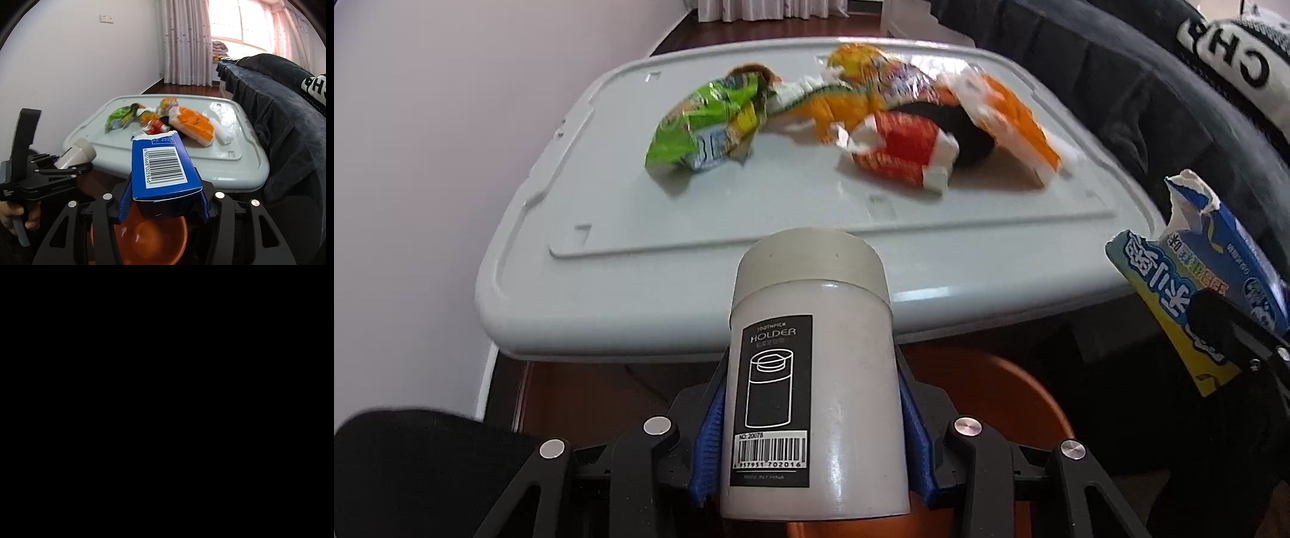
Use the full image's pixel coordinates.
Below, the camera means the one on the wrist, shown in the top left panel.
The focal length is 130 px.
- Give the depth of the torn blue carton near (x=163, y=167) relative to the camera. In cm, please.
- 9 centimetres
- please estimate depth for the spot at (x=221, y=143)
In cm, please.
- 30 centimetres
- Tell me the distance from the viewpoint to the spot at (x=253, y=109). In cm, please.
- 35 centimetres
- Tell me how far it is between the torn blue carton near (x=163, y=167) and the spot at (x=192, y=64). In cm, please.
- 208 centimetres
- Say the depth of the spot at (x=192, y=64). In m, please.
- 1.70 metres
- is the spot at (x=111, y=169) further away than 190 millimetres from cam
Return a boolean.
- true
